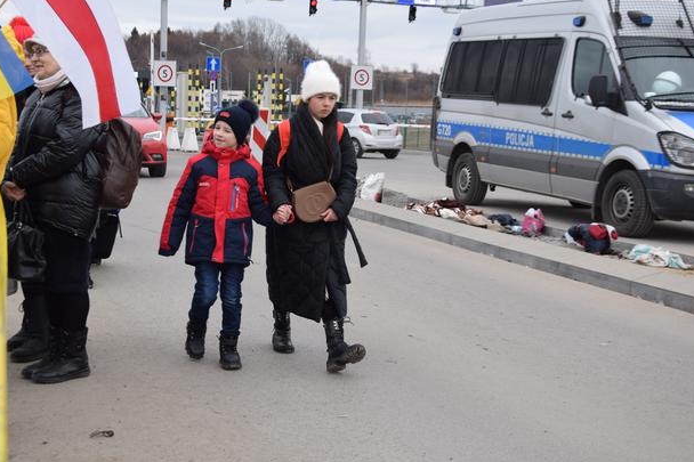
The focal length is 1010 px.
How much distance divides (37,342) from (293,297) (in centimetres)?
154

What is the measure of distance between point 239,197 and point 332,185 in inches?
22.2

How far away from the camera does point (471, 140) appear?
15.6 meters

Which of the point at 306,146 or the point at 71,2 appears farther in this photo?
the point at 306,146

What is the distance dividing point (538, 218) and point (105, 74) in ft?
28.9

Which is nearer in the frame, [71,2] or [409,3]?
[71,2]

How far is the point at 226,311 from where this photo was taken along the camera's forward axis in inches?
236

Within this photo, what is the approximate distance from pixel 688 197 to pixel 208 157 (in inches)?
287

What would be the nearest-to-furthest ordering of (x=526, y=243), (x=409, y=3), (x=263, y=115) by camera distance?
1. (x=526, y=243)
2. (x=263, y=115)
3. (x=409, y=3)

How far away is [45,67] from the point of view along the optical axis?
5364mm

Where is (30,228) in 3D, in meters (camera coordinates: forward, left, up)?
(5.31, 1.67, 0.01)

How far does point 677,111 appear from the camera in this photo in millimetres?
11904

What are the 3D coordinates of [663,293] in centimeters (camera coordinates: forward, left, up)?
(868, -272, -54)

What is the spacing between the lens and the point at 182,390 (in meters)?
5.49

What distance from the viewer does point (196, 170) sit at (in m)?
5.91

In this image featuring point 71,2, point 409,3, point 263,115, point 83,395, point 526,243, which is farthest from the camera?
point 409,3

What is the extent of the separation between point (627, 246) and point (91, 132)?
729 centimetres

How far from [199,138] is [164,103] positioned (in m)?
11.5

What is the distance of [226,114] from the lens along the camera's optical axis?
5.88m

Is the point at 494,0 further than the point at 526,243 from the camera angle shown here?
Yes

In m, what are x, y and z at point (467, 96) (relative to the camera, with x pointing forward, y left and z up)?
(15.79, -1.89, 2.11)

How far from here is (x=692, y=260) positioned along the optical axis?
1041cm

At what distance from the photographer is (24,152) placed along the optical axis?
5460 millimetres
